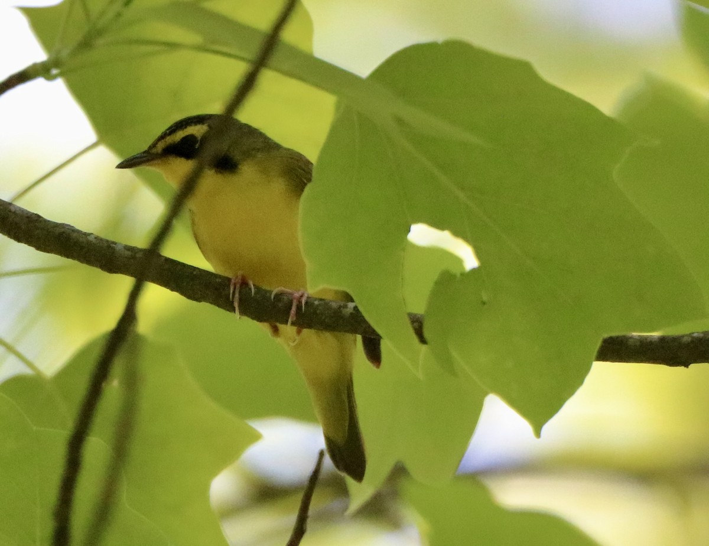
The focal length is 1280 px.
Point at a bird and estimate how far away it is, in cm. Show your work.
Pixel: (266, 256)
Opposite edges: (195, 117), (363, 477)
Span in the image = √((363 − 195)² + (477 − 117)²) = 397 px
Physical span ≈ 11.8 cm
Depth = focal length × physical span / span in the image = 1280 × 11.8 / 397 = 38.0 cm
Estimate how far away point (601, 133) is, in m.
0.257
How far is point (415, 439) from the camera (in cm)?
30.5
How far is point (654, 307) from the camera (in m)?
0.256
